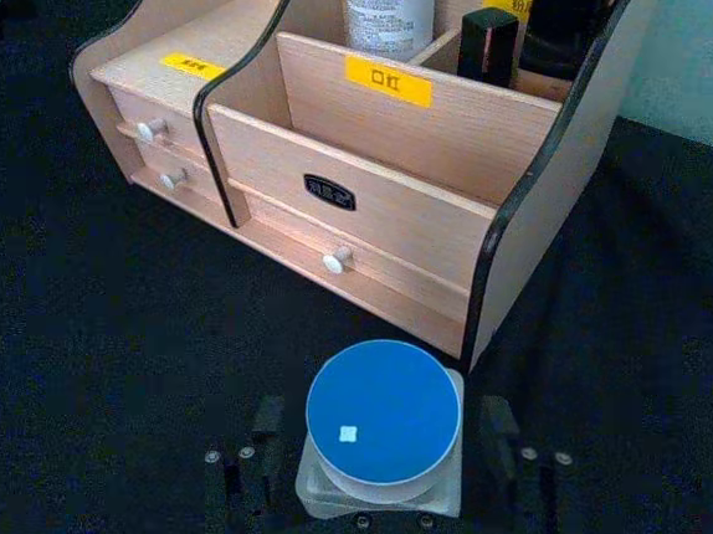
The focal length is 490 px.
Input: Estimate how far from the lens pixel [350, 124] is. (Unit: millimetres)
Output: 272 millimetres
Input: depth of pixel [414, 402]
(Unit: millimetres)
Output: 168 millimetres
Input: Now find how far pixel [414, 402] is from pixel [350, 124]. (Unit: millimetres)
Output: 165 millimetres
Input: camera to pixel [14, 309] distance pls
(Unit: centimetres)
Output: 28.6 centimetres
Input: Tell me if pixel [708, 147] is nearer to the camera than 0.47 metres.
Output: yep
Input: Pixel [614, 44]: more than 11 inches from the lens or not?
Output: nope
